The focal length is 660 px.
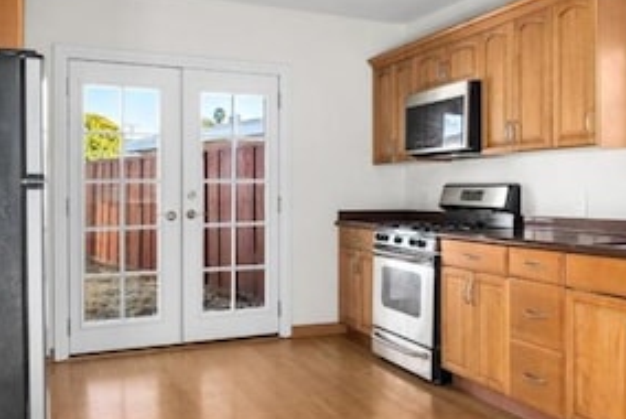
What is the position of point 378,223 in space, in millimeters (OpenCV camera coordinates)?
(506, 107, 4971)

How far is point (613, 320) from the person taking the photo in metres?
2.66

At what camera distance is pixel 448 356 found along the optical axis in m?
3.81

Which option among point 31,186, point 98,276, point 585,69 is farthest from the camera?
point 98,276

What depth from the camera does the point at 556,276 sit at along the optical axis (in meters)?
2.98

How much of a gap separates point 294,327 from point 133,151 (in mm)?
1796

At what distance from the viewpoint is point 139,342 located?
189 inches

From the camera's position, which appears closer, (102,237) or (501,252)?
(501,252)

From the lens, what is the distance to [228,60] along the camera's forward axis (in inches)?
195

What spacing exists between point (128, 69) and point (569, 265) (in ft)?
10.8

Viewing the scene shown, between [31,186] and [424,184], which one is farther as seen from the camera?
[424,184]

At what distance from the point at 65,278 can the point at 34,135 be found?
2048mm

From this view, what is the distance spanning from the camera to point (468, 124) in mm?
4168

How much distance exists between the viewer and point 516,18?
3803 mm

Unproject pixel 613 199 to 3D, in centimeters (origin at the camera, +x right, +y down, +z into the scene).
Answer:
(166, -5, 350)

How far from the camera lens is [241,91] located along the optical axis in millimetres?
5020

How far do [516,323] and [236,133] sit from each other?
2655mm

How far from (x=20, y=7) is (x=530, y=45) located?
2.85 m

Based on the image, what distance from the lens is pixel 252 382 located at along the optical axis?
4.00 metres

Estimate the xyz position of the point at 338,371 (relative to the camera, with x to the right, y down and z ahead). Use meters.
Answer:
(0.17, 1.03, 4.22)

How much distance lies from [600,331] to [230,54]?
335 centimetres

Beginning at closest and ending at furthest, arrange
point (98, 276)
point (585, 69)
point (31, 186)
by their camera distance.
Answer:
point (31, 186), point (585, 69), point (98, 276)

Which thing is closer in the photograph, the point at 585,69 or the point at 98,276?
the point at 585,69
